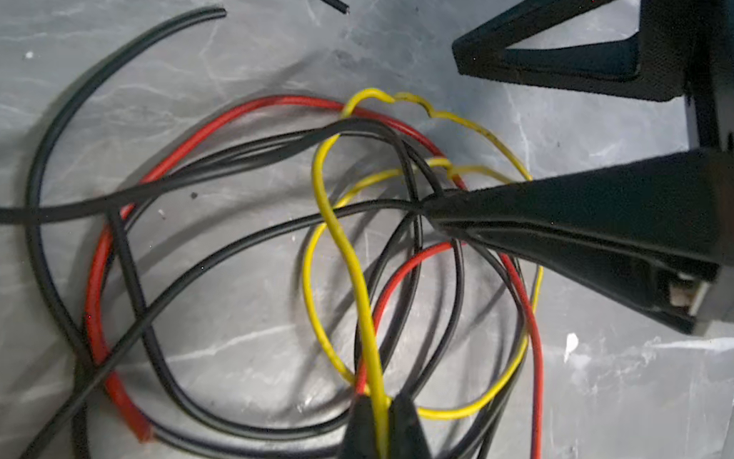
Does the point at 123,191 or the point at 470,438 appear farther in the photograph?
the point at 470,438

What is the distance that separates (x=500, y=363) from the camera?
19.9 centimetres

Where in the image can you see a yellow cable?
[330,218]

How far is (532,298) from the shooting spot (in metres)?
0.210

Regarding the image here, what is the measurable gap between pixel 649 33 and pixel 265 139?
0.126 meters

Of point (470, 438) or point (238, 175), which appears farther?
point (470, 438)

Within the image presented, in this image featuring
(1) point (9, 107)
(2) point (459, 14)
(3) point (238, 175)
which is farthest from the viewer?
(2) point (459, 14)

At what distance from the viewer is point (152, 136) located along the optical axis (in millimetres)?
141

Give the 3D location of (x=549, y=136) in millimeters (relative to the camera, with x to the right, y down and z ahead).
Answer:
(90, -44, 229)

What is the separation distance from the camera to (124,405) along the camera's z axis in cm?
13.1

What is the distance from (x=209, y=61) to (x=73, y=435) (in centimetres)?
10.1

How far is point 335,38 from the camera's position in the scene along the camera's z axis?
0.174 meters

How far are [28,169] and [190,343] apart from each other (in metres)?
0.060

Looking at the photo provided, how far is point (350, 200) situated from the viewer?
0.563 ft

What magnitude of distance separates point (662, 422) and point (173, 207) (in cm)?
24.7

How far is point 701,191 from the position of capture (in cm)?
9.8

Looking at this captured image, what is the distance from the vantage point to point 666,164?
0.104 metres

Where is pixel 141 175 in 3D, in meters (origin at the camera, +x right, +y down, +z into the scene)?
(-0.064, -0.015, 0.139)

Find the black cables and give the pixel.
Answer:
(132, 204)
